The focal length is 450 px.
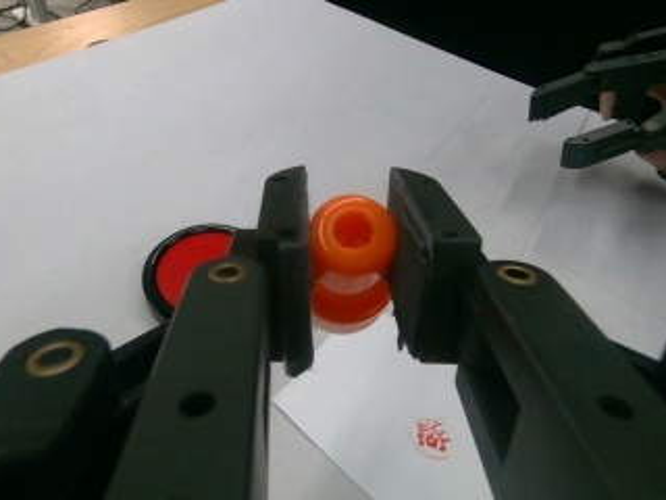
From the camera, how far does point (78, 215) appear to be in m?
0.25

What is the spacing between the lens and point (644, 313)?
28.6 cm

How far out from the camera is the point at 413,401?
0.703ft

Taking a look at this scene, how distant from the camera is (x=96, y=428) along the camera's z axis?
0.185ft

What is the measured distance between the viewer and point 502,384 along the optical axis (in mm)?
78

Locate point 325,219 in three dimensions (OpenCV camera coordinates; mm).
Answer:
(-2, -7, 101)

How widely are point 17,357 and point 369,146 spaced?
31.9cm

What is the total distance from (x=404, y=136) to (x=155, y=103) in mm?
200

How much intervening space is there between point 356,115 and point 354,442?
0.27m

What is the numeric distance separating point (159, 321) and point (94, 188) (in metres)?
0.11

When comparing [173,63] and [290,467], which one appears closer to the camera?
[290,467]

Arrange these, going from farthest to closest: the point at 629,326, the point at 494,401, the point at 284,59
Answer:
the point at 284,59
the point at 629,326
the point at 494,401

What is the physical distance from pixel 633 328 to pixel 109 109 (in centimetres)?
38.0

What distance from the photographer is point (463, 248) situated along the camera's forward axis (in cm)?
8.3

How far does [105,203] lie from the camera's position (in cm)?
26.2

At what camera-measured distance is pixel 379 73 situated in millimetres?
444

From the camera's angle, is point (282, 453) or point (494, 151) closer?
point (282, 453)

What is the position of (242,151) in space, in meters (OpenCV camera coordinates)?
(-0.065, -0.071, 0.320)

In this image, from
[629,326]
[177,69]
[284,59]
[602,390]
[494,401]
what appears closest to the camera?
[602,390]

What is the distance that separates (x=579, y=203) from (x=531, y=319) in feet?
1.09

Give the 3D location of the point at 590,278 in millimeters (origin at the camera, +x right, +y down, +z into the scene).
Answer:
(166, 18, 298)

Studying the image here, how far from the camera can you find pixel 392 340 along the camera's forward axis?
0.23 meters

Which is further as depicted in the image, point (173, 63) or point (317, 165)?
point (173, 63)
